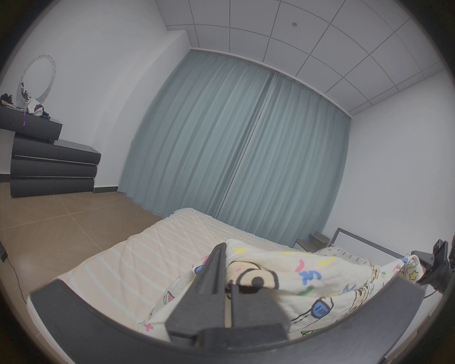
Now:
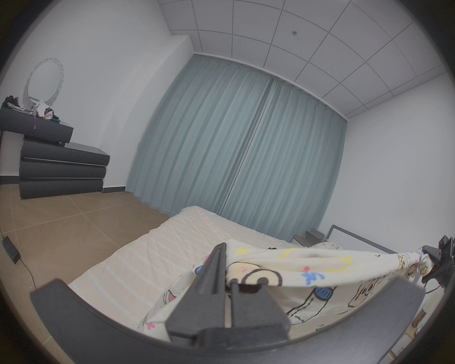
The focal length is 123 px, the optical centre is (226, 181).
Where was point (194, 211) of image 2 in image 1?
[186, 214]
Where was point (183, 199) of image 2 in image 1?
[177, 200]
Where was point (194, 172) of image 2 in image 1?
[189, 171]
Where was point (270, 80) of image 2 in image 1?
[270, 75]
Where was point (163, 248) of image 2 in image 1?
[140, 259]
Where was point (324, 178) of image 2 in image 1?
[328, 177]
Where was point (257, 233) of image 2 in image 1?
[256, 238]
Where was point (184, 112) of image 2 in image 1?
[179, 108]
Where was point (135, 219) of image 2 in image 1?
[125, 221]
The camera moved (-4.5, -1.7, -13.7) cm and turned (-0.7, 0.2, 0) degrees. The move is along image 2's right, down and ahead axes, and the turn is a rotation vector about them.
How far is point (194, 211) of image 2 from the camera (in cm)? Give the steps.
Match in image 1: (186, 214)
Lens distortion: small
With the camera's turn undone = (186, 214) rotated by (0.7, -0.2, 0) degrees = (186, 212)
Shift in x = 186 - 194 = -8 px, too small to triangulate
Estimated depth ≈ 127.7 cm
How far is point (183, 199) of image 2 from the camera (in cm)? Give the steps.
Match in image 1: (177, 200)
Lens distortion: small
With the camera's turn undone = (177, 200) rotated by (0.7, -0.2, 0) degrees = (177, 198)
Shift in x = 177 - 183 = -6 px, too small to triangulate
Estimated depth ≈ 175.5 cm
